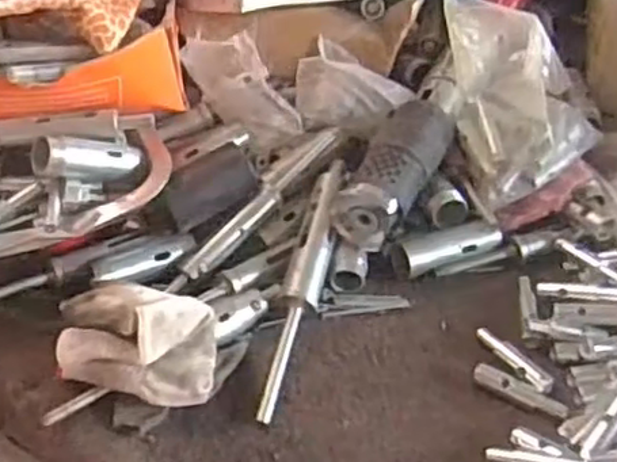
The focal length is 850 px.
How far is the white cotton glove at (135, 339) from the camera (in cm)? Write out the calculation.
Edges: (54, 348), (218, 349)
Physical span ≈ 8.8 cm
Span in pixels = sqrt((218 - 54)^2 + (349 - 348)^2) = 164 px
Depth = focal length * physical span / span in pixels = 850 * 8.8 / 164 = 45.6 cm
